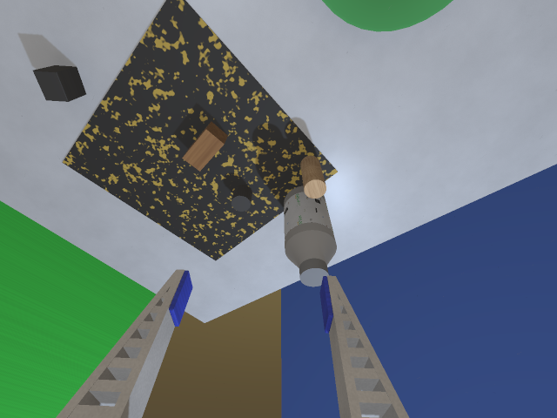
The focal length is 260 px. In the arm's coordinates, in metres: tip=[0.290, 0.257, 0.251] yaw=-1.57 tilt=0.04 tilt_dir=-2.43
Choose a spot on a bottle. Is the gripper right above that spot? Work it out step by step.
Bottle: pixel (308, 235)
Spot straight below the gripper: (269, 125)
Offset right in the image ≈ 0.045 m
Offset up in the image ≈ -0.085 m
Image right, in the arm's axes = (cos(yaw), sin(yaw)) = (cos(-1.57), sin(-1.57)) = (0.001, -1.000)
Image up, in the arm's axes = (-sin(yaw), cos(yaw)) = (1.000, 0.001)
Move = offset right · image right + offset up · image up = 0.045 · (0.001, -1.000) + (-0.085) · (1.000, 0.001) = (-0.085, -0.045) m
Target = tip + move = (0.290, 0.257) + (-0.085, -0.045) = (0.205, 0.212) m
Length of the move = √((-0.085)² + (-0.045)²) = 0.096 m
Lined up (within 0.02 m)? 0.096 ≥ 0.02, so no
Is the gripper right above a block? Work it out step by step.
Block: pixel (205, 146)
Spot straight below the gripper: (269, 125)
Offset right in the image ≈ -0.072 m
Offset up in the image ≈ -0.017 m
Image right, in the arm's axes = (cos(yaw), sin(yaw)) = (cos(-1.57), sin(-1.57)) = (0.001, -1.000)
Image up, in the arm's axes = (-sin(yaw), cos(yaw)) = (1.000, 0.001)
Move = offset right · image right + offset up · image up = -0.072 · (0.001, -1.000) + (-0.017) · (1.000, 0.001) = (-0.017, 0.072) m
Target = tip + move = (0.290, 0.257) + (-0.017, 0.072) = (0.273, 0.329) m
Length of the move = √((-0.017)² + 0.072²) = 0.074 m
Lined up (within 0.02 m)? 0.074 ≥ 0.02, so no
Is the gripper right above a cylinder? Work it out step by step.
Cylinder: pixel (312, 178)
Spot straight below the gripper: (269, 125)
Offset right in the image ≈ 0.049 m
Offset up in the image ≈ -0.037 m
Image right, in the arm's axes = (cos(yaw), sin(yaw)) = (cos(-1.57), sin(-1.57)) = (0.001, -1.000)
Image up, in the arm's axes = (-sin(yaw), cos(yaw)) = (1.000, 0.001)
Move = offset right · image right + offset up · image up = 0.049 · (0.001, -1.000) + (-0.037) · (1.000, 0.001) = (-0.037, -0.049) m
Target = tip + move = (0.290, 0.257) + (-0.037, -0.049) = (0.253, 0.208) m
Length of the move = √((-0.037)² + (-0.049)²) = 0.061 m
Lined up (within 0.02 m)? 0.061 ≥ 0.02, so no
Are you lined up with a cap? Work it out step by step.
Cap: pixel (242, 198)
Spot straight below the gripper: (269, 125)
Offset right in the image ≈ -0.034 m
Offset up in the image ≈ -0.086 m
Image right, in the arm's axes = (cos(yaw), sin(yaw)) = (cos(-1.57), sin(-1.57)) = (0.001, -1.000)
Image up, in the arm's axes = (-sin(yaw), cos(yaw)) = (1.000, 0.001)
Move = offset right · image right + offset up · image up = -0.034 · (0.001, -1.000) + (-0.086) · (1.000, 0.001) = (-0.086, 0.034) m
Target = tip + move = (0.290, 0.257) + (-0.086, 0.034) = (0.204, 0.291) m
Length of the move = √((-0.086)² + 0.034²) = 0.092 m
Lined up (within 0.02 m)? 0.092 ≥ 0.02, so no
